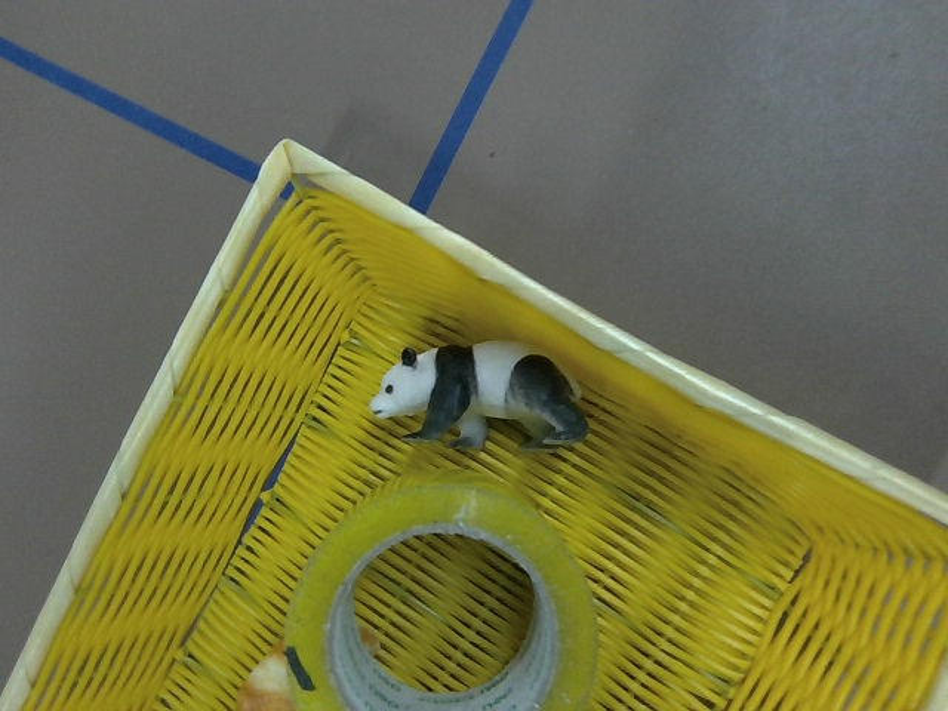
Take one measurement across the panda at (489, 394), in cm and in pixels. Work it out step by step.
Real size ≈ 8.3 cm
Edge pixels: (376, 394), (578, 394)
Size in pixels = 578 − 376 = 202 px
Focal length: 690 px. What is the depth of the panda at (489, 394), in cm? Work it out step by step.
Distance from the camera = focal length × real size ÷ size in pixels = 690 × 8.3 ÷ 202 = 28.4 cm
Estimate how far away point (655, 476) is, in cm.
29.5
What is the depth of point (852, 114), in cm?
29.2
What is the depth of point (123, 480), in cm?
26.8
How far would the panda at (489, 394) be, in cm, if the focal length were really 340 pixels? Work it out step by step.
Distance from the camera = focal length × real size ÷ size in pixels = 340 × 8.3 ÷ 202 = 14.0 cm
